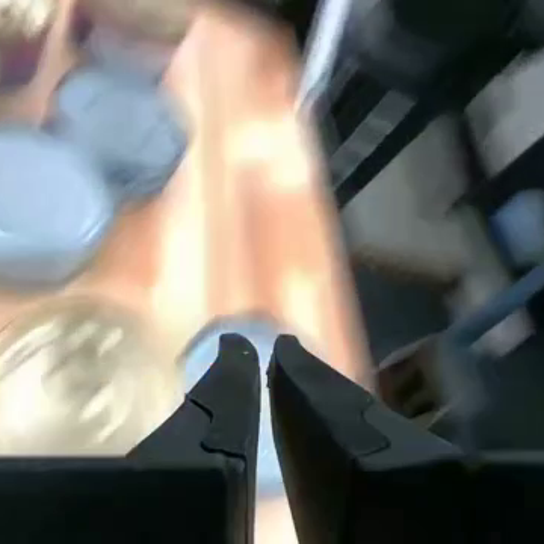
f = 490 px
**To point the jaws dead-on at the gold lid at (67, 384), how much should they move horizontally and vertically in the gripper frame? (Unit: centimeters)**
7 cm left and 5 cm down.

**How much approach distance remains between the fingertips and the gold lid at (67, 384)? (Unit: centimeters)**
Roughly 6 cm.

